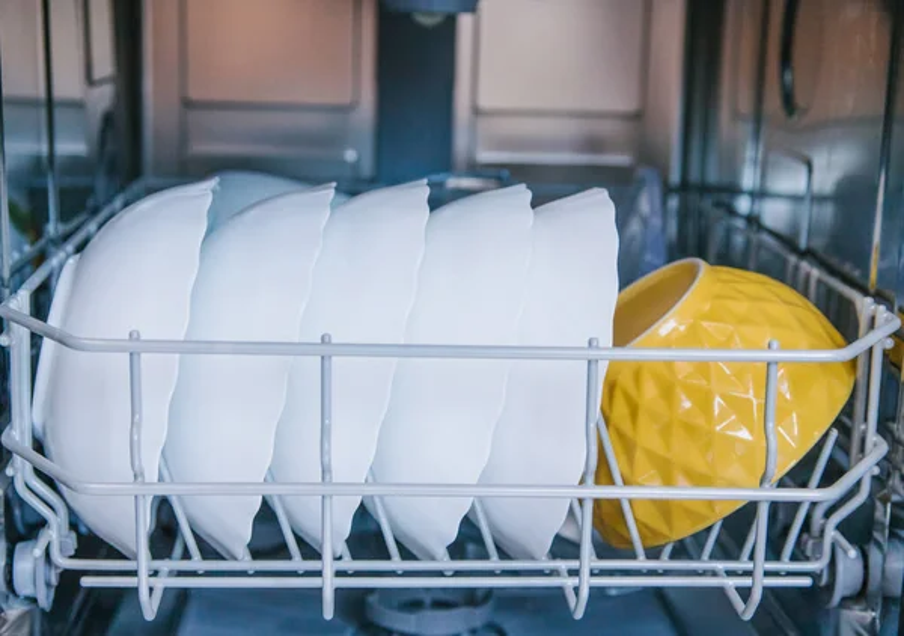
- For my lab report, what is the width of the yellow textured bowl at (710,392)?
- 0.145 meters or so.
